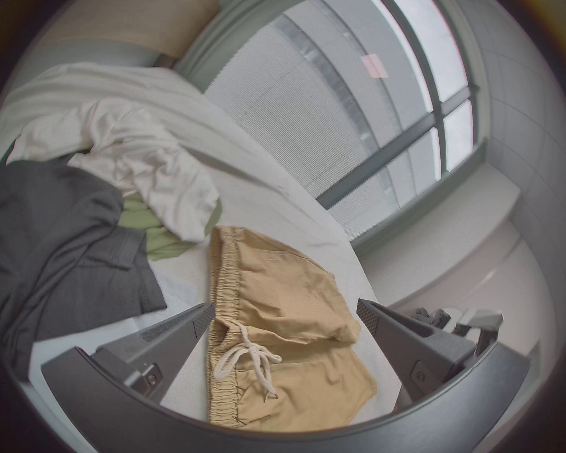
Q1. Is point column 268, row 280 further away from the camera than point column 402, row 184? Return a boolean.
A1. false

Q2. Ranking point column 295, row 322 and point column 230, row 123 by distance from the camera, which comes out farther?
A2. I think point column 230, row 123.

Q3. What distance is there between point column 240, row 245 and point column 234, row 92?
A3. About 1078 millimeters, straight-line.

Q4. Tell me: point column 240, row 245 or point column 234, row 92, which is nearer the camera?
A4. Pretty sure it's point column 240, row 245.

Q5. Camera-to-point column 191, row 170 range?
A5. The camera is 223 millimeters from point column 191, row 170.

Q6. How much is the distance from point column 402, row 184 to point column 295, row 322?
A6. Approximately 1862 millimeters.

